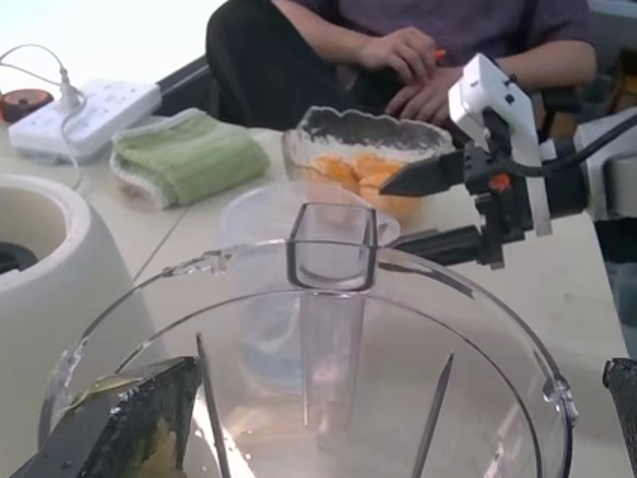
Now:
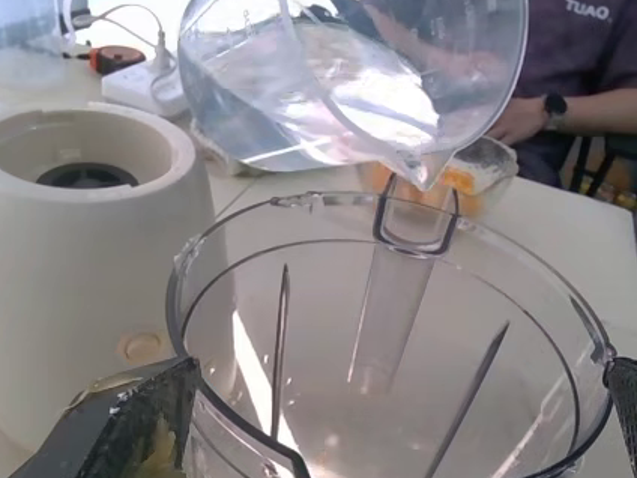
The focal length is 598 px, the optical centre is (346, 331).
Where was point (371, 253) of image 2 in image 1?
[295, 297]
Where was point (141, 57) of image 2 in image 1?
[49, 98]
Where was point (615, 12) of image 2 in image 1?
out of view
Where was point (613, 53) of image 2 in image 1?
[535, 9]
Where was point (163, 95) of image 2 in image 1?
[75, 135]
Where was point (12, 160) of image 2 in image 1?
out of view
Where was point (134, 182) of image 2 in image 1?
[28, 261]
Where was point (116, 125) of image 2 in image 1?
[2, 196]
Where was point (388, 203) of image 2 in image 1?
[297, 247]
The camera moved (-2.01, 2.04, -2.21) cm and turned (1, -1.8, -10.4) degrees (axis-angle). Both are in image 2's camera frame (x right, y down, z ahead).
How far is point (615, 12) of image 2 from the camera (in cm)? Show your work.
Match in image 1: out of view, so can't triangulate
Estimated depth ~ 101.3 cm
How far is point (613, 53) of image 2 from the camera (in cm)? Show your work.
Match in image 1: (535, 9)
Lens distortion: small
Corrected for the turn = (535, 9) rotated by (-1, 1.8, 10.4) degrees = (609, 60)
Shift in y = 60 - 53 = 7 px, too small to triangulate
Estimated depth ~ 106.5 cm
